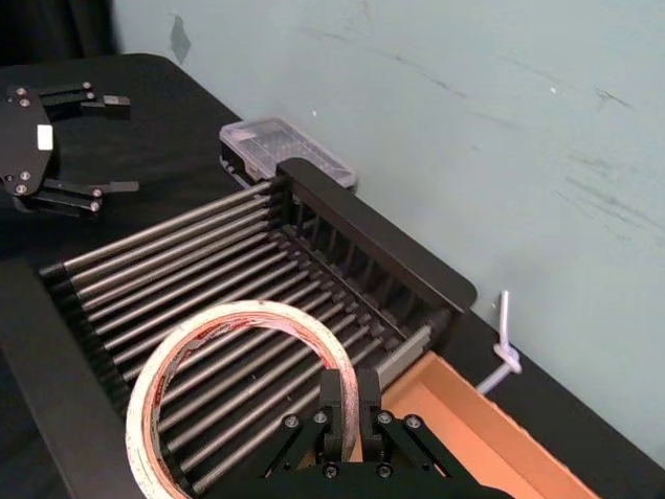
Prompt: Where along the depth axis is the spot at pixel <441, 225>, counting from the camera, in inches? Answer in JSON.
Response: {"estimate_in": 15.8}

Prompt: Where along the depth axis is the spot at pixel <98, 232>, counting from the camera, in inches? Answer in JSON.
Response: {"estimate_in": 16.0}

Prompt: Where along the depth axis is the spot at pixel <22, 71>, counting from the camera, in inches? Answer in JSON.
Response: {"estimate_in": 24.4}

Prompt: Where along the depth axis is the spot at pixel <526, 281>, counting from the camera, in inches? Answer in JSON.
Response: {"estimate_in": 14.0}

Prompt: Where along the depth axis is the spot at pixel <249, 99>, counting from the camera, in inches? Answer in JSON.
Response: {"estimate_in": 22.4}

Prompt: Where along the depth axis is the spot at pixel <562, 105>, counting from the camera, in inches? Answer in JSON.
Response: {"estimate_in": 11.1}

